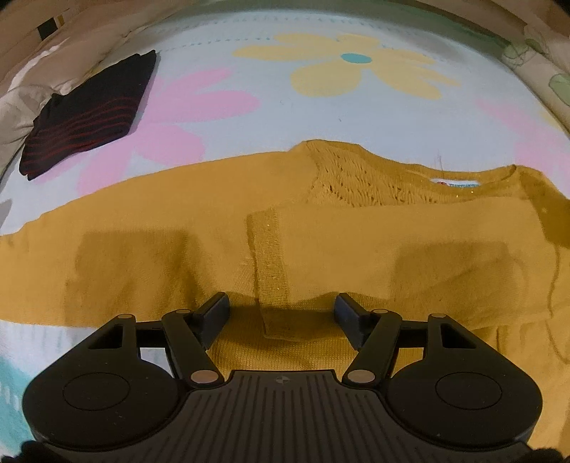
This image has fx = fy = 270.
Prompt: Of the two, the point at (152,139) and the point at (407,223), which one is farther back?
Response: the point at (152,139)

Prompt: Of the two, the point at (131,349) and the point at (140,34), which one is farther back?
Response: the point at (140,34)

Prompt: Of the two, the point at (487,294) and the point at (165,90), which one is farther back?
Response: the point at (165,90)

